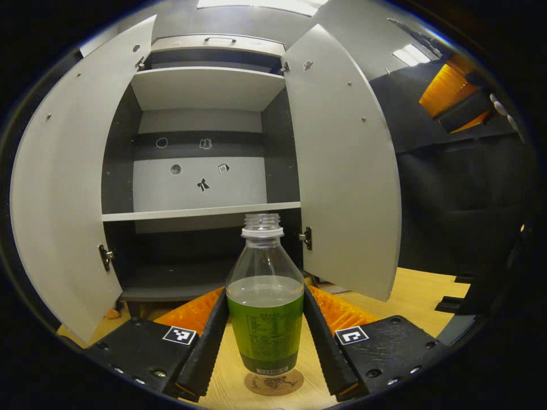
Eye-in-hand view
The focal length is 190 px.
The distance between the camera and point (167, 174) comes out to 55.1 centimetres.
The 3D distance between the wooden table @ (404, 296) and point (133, 202) comes to 90.5 centimetres.
The distance between the lens and the wooden table @ (404, 296) is 35.1 centimetres.
The camera is separated from point (415, 239) by 85.8 centimetres.
Between point (243, 265) and point (190, 192), the one lying at greater depth is point (190, 192).
The estimated distance from point (285, 325) to point (415, 239) is 115.1 centimetres.
